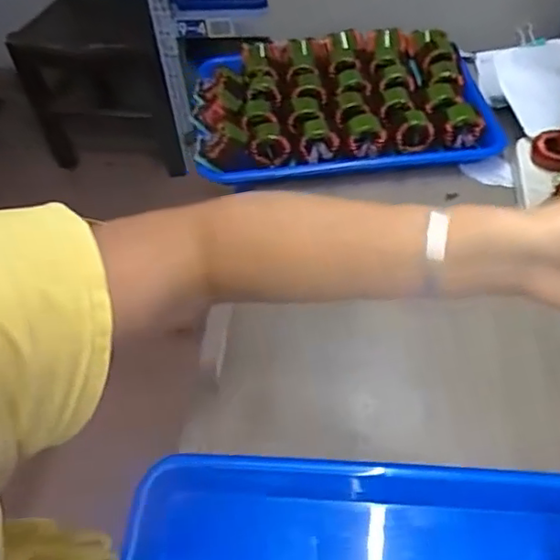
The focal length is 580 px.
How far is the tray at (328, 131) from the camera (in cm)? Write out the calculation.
Opposite edges: (194, 118), (479, 90)
True span ~ 33.3 cm
Span in the image = sqrt((479 - 194)**2 + (118 - 90)**2) = 286 px
Depth = focal length * true span / span in the image = 580 * 33.3 / 286 = 67.5 cm
